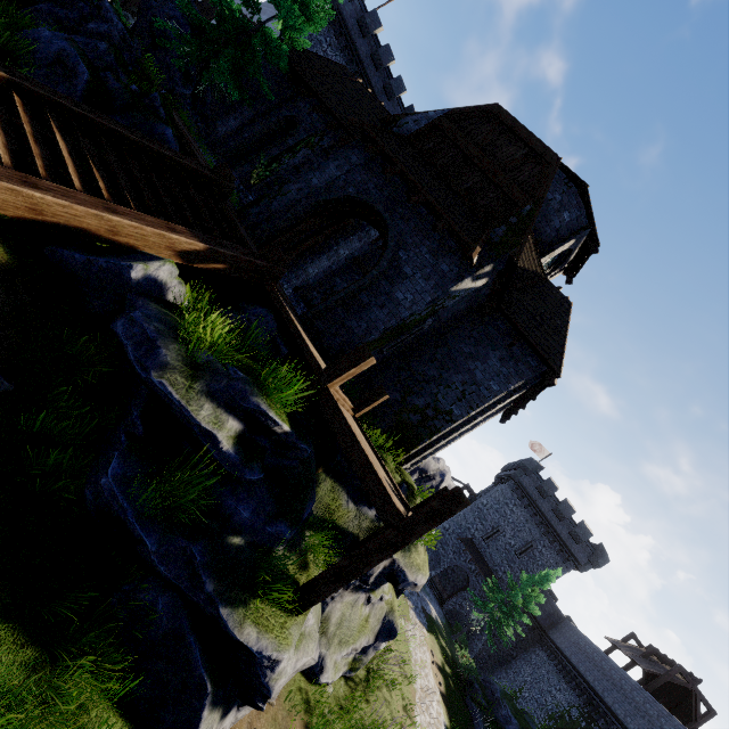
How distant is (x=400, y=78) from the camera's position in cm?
3316

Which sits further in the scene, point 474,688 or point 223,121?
point 474,688

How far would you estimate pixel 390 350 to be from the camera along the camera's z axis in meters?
11.6

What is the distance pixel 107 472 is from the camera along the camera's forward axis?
4289 mm

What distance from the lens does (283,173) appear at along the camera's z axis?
16.2 m

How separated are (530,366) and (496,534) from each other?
33.5 m

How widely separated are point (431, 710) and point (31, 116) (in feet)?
73.2

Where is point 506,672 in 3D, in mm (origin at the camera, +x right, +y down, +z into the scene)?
(13933, 30273, 35812)

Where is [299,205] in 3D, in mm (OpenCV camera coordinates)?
(-2097, -5088, 11672)

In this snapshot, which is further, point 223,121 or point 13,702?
point 223,121

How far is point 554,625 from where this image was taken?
37250 mm

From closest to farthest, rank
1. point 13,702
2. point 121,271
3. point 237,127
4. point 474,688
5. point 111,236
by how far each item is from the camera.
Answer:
point 13,702, point 121,271, point 111,236, point 237,127, point 474,688

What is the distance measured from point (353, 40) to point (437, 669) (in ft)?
156

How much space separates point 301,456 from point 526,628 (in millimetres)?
45326

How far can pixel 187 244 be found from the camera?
20.7 ft

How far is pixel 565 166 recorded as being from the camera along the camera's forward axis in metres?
14.2

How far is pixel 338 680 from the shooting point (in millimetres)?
9500

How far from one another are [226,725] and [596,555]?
4246 centimetres

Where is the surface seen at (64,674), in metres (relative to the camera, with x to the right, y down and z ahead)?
(-3.12, 3.22, 3.79)

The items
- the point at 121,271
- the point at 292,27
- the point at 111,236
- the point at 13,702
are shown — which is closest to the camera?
the point at 13,702

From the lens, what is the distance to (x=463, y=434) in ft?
52.1

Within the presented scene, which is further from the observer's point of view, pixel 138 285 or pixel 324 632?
pixel 324 632

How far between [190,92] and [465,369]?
52.0 ft
